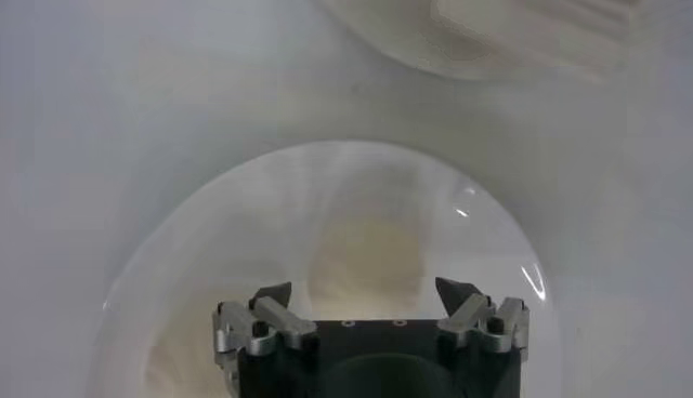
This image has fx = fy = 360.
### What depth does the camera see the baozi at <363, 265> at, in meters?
0.248 meters.

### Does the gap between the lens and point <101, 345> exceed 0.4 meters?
Nope.

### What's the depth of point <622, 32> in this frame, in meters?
0.295 meters.

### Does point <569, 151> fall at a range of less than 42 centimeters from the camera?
Yep.

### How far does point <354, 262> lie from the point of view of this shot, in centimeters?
24.6 centimeters.

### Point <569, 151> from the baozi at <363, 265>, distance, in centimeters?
19.3 centimeters.

